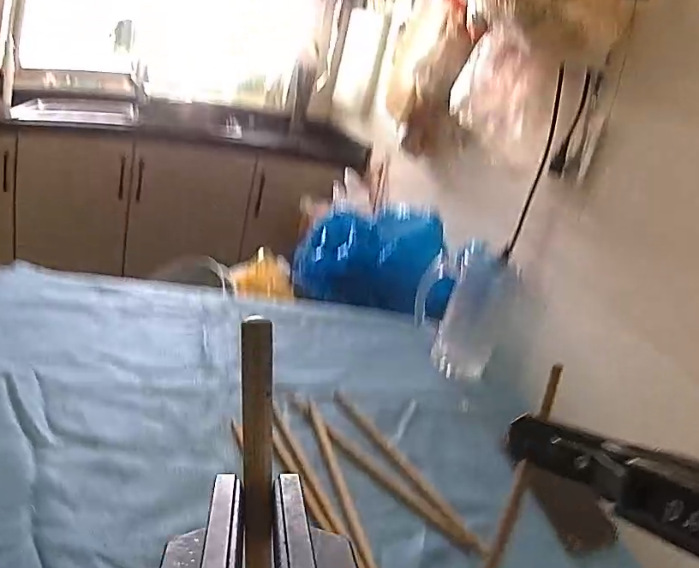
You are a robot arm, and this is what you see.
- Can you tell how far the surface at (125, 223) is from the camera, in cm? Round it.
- I'd say 151 cm.
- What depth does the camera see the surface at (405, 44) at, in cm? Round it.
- About 128 cm.
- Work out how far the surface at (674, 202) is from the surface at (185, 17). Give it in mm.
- They're about 1898 mm apart.
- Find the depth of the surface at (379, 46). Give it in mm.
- That's 1575 mm.
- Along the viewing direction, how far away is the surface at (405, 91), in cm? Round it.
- About 119 cm.
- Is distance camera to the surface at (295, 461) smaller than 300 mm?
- no
